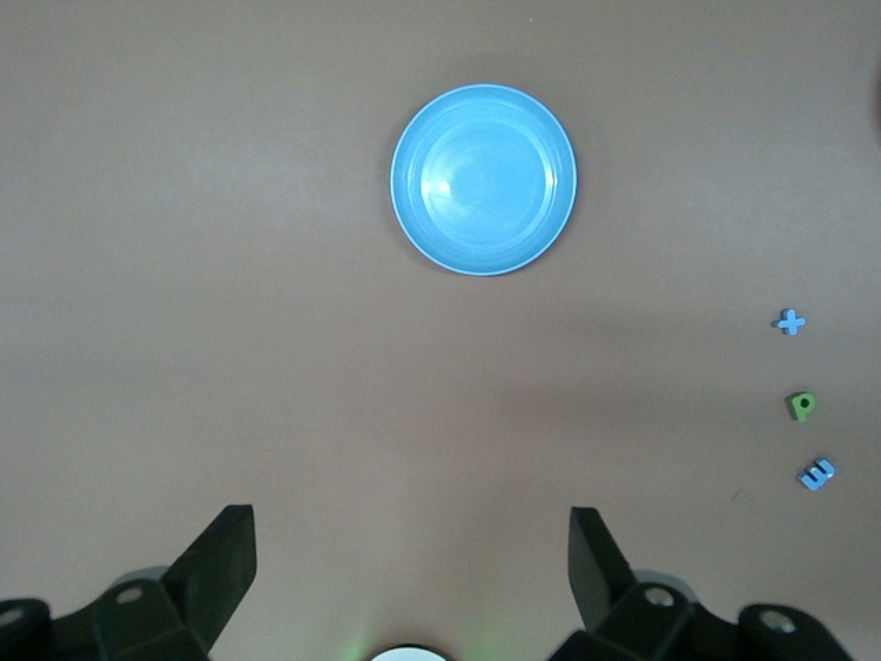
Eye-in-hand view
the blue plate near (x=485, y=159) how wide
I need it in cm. 19.9 centimeters
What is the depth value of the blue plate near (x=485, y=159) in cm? 58.6 centimeters
